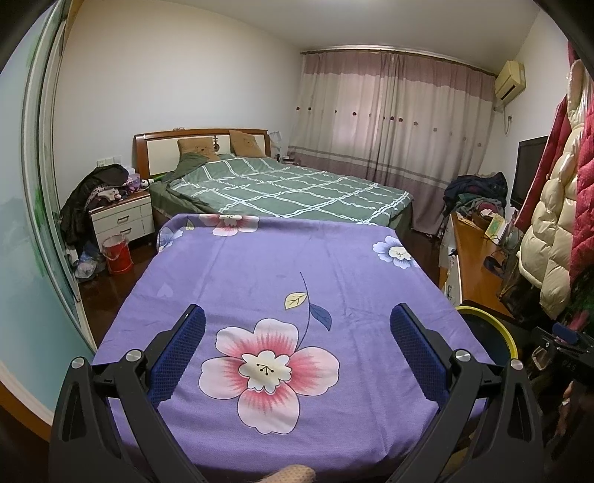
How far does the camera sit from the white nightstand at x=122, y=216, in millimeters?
Its depth is about 1475 mm.
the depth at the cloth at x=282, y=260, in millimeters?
Around 480 mm.
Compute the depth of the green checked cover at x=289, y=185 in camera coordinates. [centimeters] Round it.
I'd say 185 cm.
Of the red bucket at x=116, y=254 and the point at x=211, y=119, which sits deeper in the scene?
The point at x=211, y=119.
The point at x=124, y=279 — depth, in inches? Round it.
Estimated at 54 in.
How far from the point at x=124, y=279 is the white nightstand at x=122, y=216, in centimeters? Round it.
52 cm or so.
